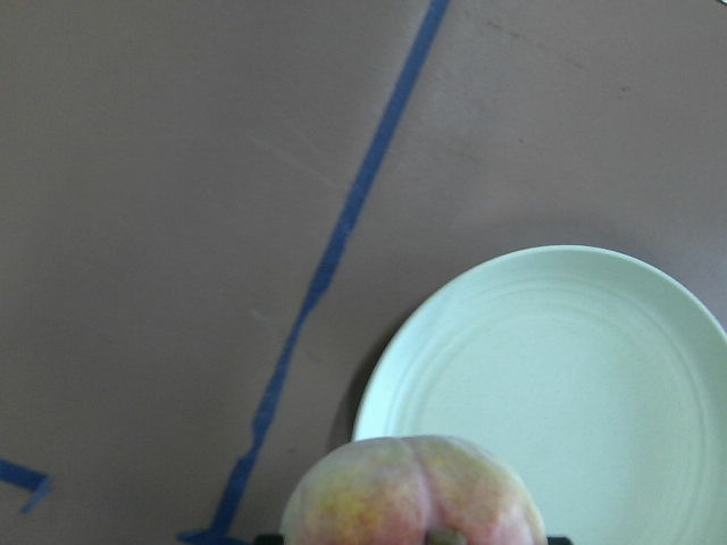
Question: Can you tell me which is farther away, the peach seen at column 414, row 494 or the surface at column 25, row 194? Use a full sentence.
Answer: Of the peach seen at column 414, row 494 and the surface at column 25, row 194, the more remote from the camera is the surface at column 25, row 194.

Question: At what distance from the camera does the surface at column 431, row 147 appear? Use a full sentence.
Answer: In camera coordinates, the surface at column 431, row 147 has a depth of 0.283 m.

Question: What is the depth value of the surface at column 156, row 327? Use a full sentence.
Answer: The z-distance from the camera to the surface at column 156, row 327 is 0.263 m.

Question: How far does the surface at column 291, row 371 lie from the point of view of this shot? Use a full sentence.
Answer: The depth of the surface at column 291, row 371 is 0.267 m.

